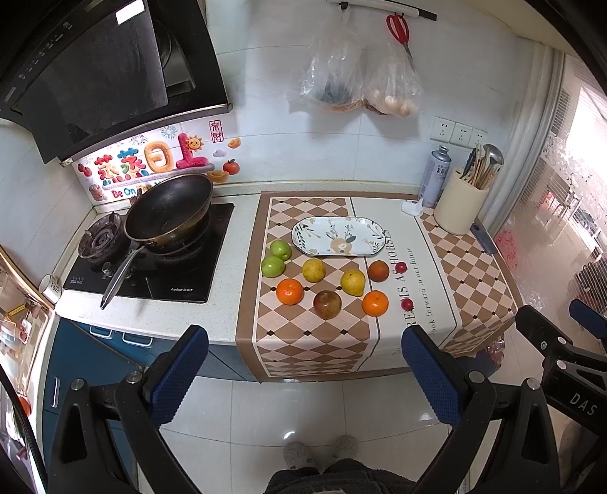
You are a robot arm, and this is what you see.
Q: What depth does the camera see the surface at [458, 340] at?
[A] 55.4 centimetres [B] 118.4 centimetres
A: [A]
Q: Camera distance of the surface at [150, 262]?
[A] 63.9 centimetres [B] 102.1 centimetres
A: [A]
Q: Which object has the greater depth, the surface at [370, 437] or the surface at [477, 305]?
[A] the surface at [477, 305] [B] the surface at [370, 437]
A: [B]
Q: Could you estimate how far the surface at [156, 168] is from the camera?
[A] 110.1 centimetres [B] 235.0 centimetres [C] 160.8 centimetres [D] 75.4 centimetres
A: [D]
